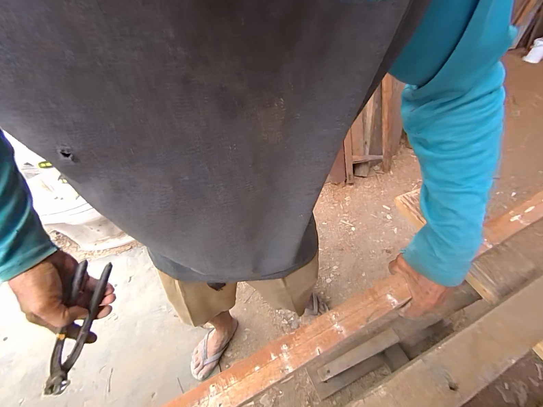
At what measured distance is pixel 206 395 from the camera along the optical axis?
290mm

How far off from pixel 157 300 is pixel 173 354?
0.833 feet

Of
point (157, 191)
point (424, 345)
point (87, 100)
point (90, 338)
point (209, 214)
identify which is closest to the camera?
point (87, 100)

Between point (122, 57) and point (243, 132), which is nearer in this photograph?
point (122, 57)

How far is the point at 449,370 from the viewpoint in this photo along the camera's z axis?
322mm

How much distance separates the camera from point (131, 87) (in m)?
0.147

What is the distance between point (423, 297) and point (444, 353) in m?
0.073

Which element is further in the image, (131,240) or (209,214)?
(131,240)

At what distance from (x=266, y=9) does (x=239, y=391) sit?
14.58 inches

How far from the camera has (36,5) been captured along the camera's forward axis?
0.112 metres

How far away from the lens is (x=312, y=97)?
198 millimetres

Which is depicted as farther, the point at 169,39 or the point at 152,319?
the point at 152,319

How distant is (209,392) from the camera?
0.958ft

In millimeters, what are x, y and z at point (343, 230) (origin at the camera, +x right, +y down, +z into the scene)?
(405, 150, 1378)

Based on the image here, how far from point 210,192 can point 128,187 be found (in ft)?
0.242

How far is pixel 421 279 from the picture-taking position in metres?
0.358

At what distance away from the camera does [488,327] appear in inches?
14.19

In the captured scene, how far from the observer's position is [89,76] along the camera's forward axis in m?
0.140

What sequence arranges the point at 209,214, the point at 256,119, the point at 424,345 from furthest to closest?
the point at 424,345, the point at 209,214, the point at 256,119

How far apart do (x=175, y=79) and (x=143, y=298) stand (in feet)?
4.088

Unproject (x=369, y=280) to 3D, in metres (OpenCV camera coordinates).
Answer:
(0.479, 0.378, 1.195)

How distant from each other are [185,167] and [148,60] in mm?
89

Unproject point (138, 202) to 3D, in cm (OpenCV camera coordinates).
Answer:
(-13.2, -0.1, 24.2)
